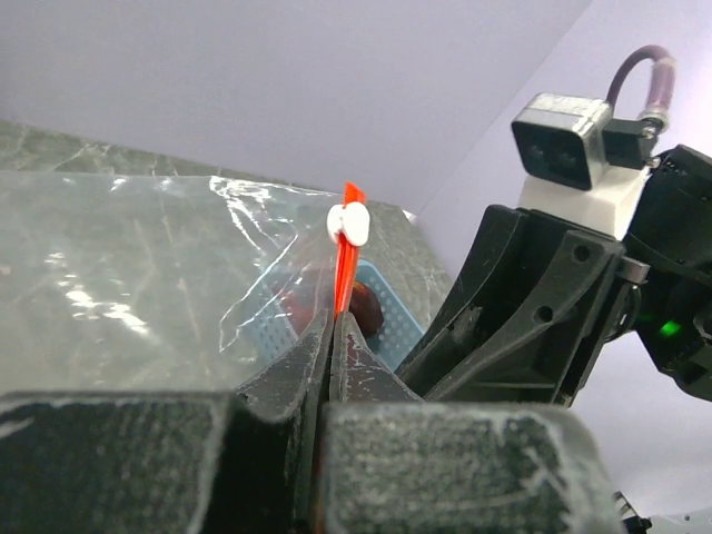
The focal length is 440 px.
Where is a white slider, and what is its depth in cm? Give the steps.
Position in the image: (349, 219)
Edge pixels: (327, 224), (368, 224)
Span in pixels = 368 - 327 = 41 px
Real span ≈ 1.5 cm
Distance = focal length × real span / span in pixels = 440 × 1.5 / 41 = 16.1 cm
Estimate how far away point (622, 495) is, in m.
0.737
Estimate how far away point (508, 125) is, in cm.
94.0
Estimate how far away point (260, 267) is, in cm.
65.4
